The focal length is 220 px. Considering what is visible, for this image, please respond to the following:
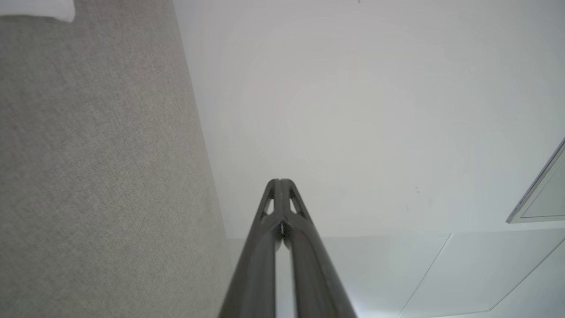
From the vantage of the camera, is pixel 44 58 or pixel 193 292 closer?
pixel 44 58

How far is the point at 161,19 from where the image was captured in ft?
0.892

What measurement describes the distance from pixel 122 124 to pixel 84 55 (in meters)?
0.061

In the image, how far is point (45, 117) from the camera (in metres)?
0.129

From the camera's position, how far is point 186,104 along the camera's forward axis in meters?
0.334

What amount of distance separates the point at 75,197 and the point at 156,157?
0.329ft

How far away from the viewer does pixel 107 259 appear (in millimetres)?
173

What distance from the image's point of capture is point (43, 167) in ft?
0.416

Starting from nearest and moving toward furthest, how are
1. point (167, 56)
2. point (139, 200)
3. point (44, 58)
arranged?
1. point (44, 58)
2. point (139, 200)
3. point (167, 56)

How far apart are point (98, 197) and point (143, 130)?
0.264 feet

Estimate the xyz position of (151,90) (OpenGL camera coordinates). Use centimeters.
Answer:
(-14.5, 6.7, -24.1)

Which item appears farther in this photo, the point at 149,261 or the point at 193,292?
the point at 193,292

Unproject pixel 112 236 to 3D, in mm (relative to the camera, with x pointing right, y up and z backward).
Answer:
(-142, -73, -177)

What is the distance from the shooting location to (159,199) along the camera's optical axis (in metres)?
0.246

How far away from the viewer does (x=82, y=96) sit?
0.155m

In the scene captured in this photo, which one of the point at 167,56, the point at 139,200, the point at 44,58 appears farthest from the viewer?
the point at 167,56

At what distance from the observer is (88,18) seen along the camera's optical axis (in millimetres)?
160

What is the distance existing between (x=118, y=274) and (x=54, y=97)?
15.1 centimetres

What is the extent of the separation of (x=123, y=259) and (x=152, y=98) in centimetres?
16.5

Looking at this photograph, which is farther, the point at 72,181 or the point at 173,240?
the point at 173,240

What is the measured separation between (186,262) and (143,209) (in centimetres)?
13.4

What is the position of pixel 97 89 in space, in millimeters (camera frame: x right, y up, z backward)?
(-147, 48, -169)

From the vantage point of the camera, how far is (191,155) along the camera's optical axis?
13.49 inches
